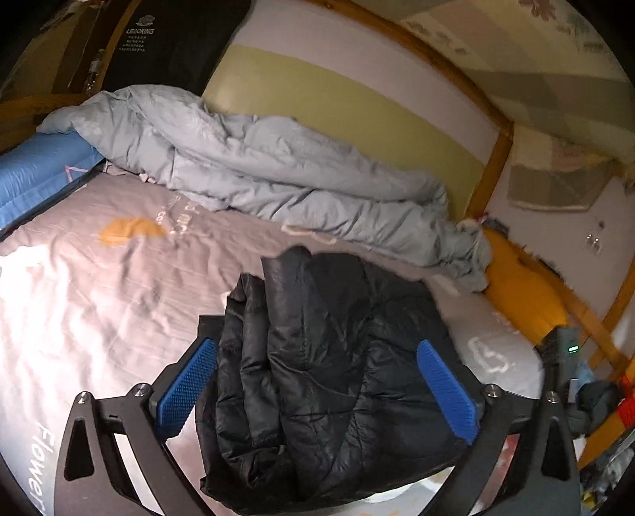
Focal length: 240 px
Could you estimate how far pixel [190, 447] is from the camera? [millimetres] 142 mm
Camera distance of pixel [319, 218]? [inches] 25.0 in
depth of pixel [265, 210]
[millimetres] 597 mm
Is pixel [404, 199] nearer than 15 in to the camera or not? no
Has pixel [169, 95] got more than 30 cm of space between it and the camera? yes
